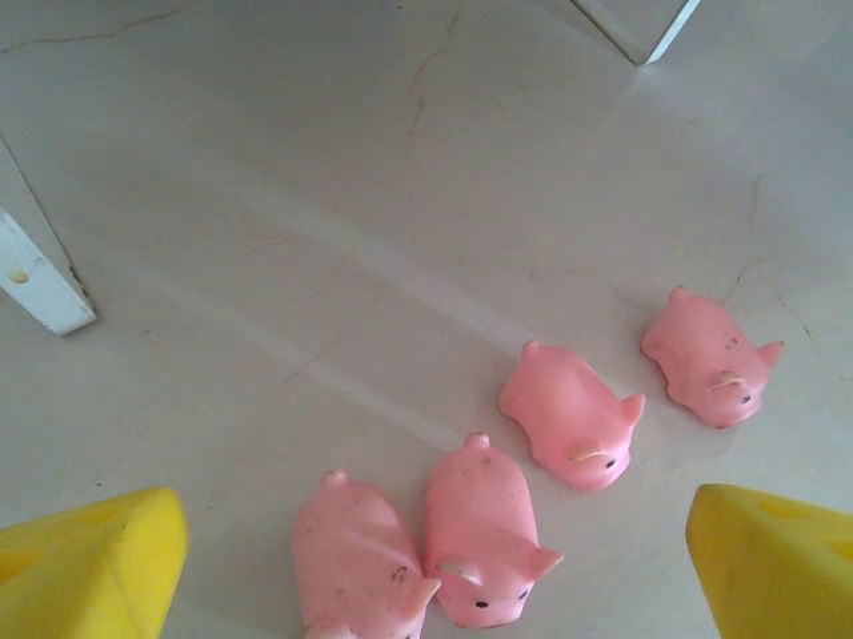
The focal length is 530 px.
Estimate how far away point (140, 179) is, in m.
0.18
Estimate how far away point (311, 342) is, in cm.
17.1
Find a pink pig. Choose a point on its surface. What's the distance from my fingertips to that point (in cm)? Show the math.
Where the fingertips would meet: at (435, 513), depth: about 9.4 cm
Pink pig: at (487, 558), depth: about 13.0 cm
Forward = object depth - fingertip depth = 13.0 - 9.4 = 3.6 cm
Right of the fingertips: about 1.3 cm
Down from the fingertips: about 2.5 cm
Straight-line distance = sqrt(forward^2 + right^2 + down^2) = sqrt(3.6^2 + 1.3^2 + 2.5^2) = 4.6 cm
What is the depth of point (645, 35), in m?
0.28
